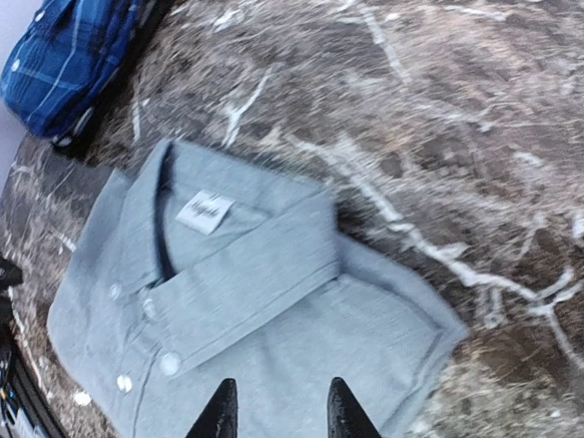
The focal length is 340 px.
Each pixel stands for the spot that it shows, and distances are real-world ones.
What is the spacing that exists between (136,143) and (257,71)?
0.444 ft

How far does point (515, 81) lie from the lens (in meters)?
0.167

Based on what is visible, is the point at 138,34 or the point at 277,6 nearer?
the point at 277,6

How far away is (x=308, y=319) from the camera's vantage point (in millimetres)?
168

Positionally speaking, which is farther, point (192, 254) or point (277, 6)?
point (277, 6)

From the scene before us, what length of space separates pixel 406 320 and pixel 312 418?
7.0 cm

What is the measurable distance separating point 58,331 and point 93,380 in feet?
0.213

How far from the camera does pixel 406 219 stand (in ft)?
0.595

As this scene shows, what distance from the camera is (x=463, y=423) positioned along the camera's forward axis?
5.64 inches

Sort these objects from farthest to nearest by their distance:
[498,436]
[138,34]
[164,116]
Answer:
[138,34] → [164,116] → [498,436]

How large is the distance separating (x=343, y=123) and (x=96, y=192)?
252 millimetres

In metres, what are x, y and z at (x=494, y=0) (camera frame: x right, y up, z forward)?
(0.144, 0.153, 0.180)

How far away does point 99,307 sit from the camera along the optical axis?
219mm

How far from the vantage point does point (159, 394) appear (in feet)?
0.573

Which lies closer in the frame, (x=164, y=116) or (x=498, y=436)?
(x=498, y=436)

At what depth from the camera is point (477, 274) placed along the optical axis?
159 mm

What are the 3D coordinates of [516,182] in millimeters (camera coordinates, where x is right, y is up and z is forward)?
(122, 19, 159)

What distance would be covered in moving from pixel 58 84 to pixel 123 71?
0.080m

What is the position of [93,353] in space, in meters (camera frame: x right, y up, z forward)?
(-0.144, -0.099, 0.209)

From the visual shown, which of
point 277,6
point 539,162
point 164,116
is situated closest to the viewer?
point 539,162

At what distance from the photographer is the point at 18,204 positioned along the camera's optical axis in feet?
1.338

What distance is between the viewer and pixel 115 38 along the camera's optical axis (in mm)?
299

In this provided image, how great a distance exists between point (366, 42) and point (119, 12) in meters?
0.258
